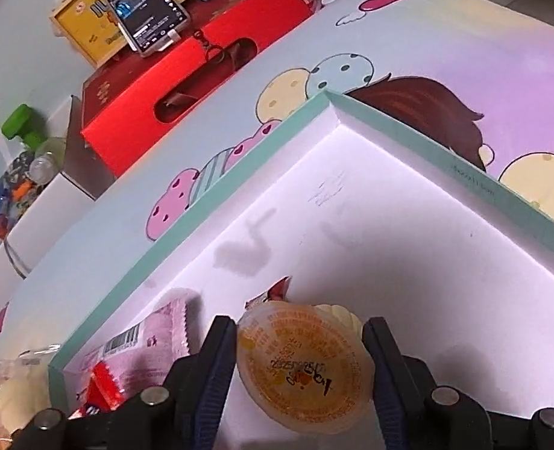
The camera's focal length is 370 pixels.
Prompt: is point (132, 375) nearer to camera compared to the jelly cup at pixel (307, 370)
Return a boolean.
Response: false

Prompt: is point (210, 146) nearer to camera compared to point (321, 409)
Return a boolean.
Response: false

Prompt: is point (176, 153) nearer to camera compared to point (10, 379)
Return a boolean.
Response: false

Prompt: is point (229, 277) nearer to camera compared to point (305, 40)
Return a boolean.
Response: true

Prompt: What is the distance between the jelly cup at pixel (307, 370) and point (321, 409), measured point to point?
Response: about 1.3 cm

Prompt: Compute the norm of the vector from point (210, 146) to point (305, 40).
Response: about 14.1 cm

